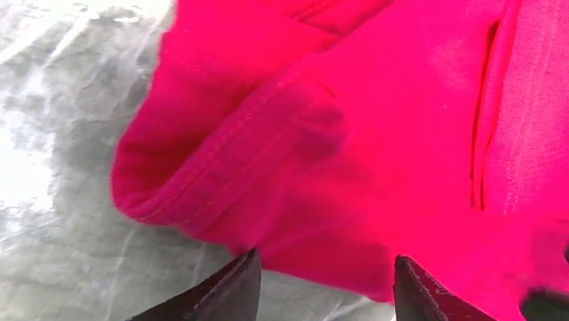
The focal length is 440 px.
Prompt: Depth reading at the red cloth at pixel x=361, y=100? Answer in a sentence.
Response: The image puts the red cloth at pixel x=361, y=100 at a depth of 14.1 cm.

Prompt: In which direction and by how much should the end effector translate sideways to align with the red cloth at pixel x=361, y=100? Answer in a sentence.
Response: The lateral shift required before the jaws line up with the red cloth at pixel x=361, y=100 is 1.1 cm to the right.

